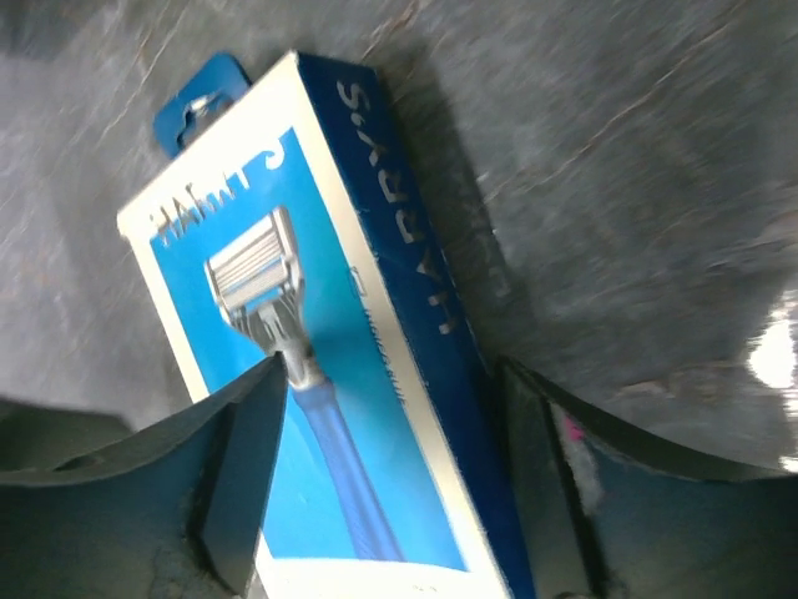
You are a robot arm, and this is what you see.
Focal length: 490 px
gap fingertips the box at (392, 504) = 0.04 meters
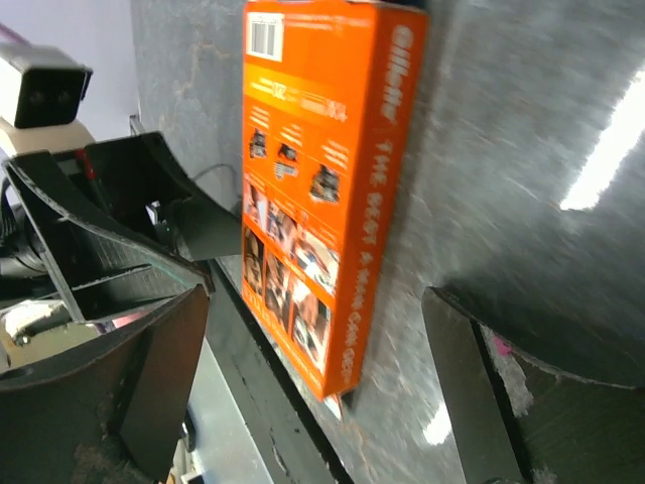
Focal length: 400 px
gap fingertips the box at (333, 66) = 0.08 meters
